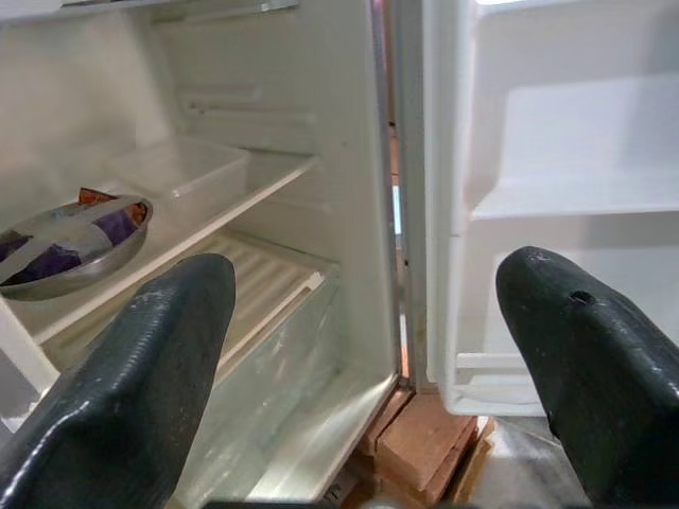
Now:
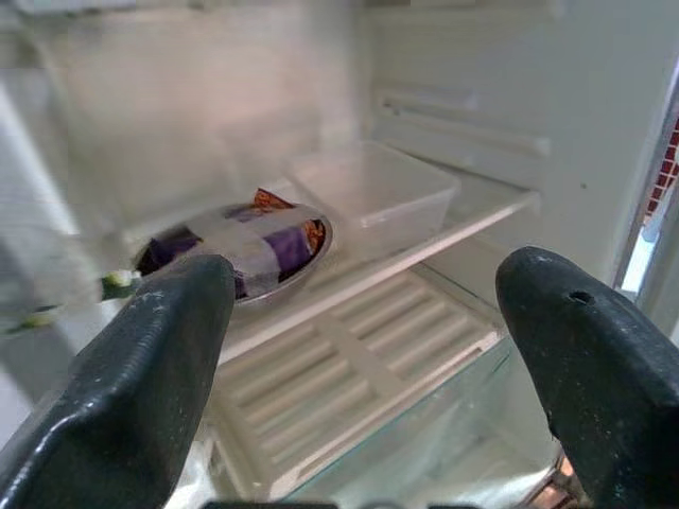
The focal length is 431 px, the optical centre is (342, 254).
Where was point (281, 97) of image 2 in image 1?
[90, 109]
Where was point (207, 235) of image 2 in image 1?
[37, 232]
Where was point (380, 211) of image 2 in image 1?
[188, 185]
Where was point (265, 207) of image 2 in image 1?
[91, 202]
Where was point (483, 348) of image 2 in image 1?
[311, 287]
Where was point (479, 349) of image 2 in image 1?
[307, 288]
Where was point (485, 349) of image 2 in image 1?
[313, 288]
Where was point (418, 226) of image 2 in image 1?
[224, 193]
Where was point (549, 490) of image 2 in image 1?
[397, 393]
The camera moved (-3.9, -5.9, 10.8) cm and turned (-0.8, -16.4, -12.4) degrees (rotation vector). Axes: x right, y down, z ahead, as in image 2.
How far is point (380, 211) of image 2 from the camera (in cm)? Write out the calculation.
Same point in image 1: (188, 185)
Lens distortion: small
With the camera's turn undone = (188, 185) rotated by (0.8, 16.4, 12.4) degrees = (334, 166)
Disparity in x = 334 - 380 = -46 px
Pixels from centre = 334 - 342 = -8 px
Depth = (focal length · move right - pixels from centre · move ahead) / disparity = (431 · (-3.9) - (-8) · 10.8) / (-46) = (-1680.9 - (-86.4)) / (-46) = -1594.5 / (-46) = 34.7 cm
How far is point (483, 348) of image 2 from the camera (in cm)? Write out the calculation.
Same point in image 1: (311, 287)
Lens distortion: small
With the camera's turn undone = (311, 287) rotated by (0.8, 16.4, 12.4) degrees = (429, 287)
Disparity in y = 287 - 348 = -61 px
Pixels from centre = 287 - 254 = 33 px
Depth = (focal length · move down - pixels from centre · move ahead) / disparity = (431 · (-5.9) - 33 · 10.8) / (-61) = (-2542.9 - 356.4) / (-61) = -2899.3 / (-61) = 47.5 cm
